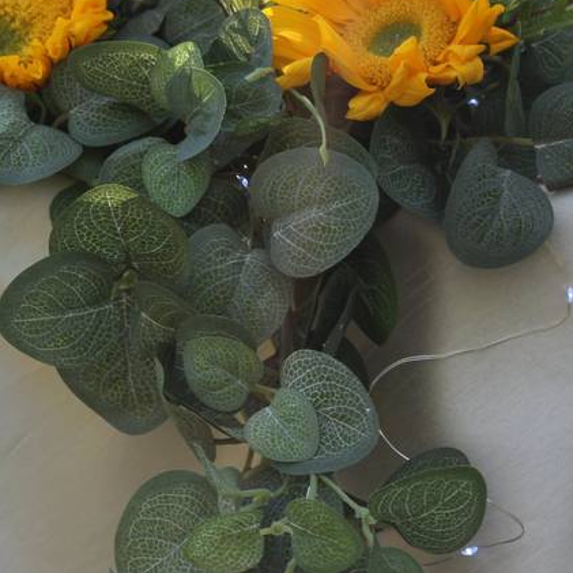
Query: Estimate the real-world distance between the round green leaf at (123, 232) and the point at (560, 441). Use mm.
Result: 203 millimeters
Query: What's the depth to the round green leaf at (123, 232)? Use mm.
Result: 964 millimeters
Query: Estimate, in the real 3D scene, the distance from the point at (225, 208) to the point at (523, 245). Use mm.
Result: 126 millimeters
